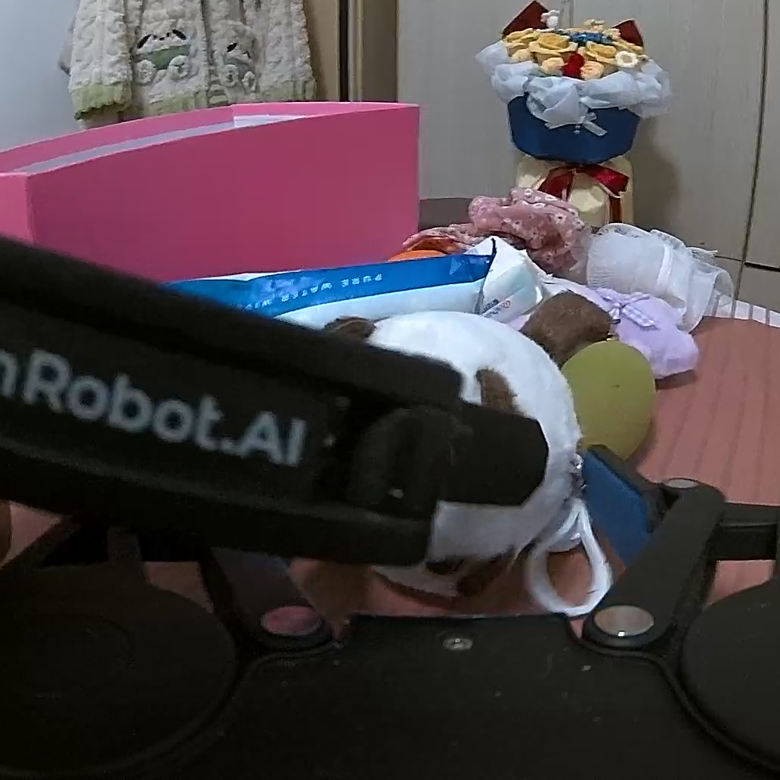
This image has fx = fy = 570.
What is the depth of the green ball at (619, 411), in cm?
20.6
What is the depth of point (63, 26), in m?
1.124
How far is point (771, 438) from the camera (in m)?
0.216
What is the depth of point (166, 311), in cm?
4.0
